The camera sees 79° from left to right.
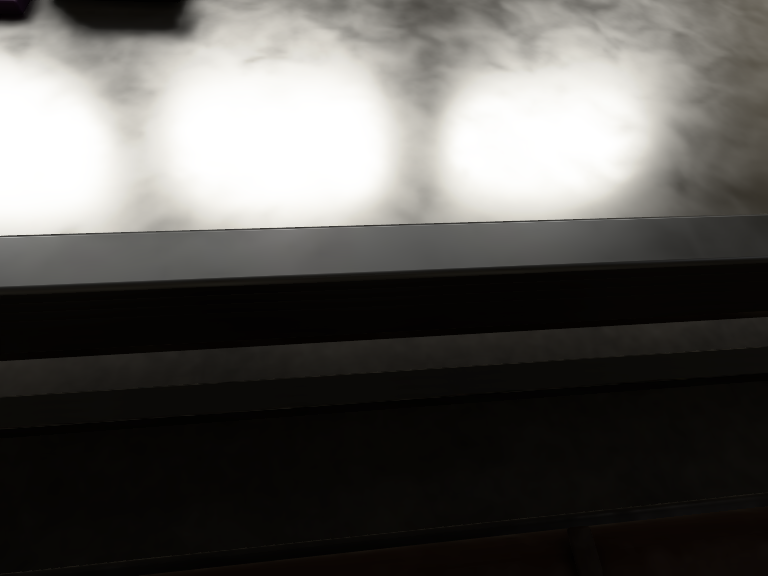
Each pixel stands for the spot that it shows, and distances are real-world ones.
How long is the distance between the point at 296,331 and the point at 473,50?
0.399 meters

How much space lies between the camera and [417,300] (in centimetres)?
29.7

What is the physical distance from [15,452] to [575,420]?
1397 mm

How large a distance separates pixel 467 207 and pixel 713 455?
1252mm

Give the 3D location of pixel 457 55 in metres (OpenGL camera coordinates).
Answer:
(0.083, 0.261, -0.519)

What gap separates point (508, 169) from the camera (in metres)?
0.433

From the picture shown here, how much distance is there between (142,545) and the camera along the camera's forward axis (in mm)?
1021

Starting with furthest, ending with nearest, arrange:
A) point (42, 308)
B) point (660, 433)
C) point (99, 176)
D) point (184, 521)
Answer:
point (660, 433) → point (184, 521) → point (99, 176) → point (42, 308)

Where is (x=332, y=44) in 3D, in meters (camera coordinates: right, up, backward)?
(-0.057, 0.269, -0.511)

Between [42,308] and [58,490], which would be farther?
[58,490]

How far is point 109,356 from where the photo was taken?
1.232 metres

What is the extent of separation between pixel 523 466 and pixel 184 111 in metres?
1.101

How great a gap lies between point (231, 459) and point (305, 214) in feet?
3.056

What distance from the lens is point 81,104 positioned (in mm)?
433

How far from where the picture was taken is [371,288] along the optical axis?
0.911ft

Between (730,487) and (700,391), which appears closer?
(730,487)

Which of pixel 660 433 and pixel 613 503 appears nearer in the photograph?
pixel 613 503

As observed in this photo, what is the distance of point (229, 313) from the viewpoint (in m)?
0.287

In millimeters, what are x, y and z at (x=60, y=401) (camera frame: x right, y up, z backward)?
(-571, -200, -816)

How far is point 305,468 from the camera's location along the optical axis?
1128 mm

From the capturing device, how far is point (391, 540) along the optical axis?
0.649 meters

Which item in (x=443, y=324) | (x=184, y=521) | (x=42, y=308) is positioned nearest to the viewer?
(x=42, y=308)

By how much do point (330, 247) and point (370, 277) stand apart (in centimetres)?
3.1
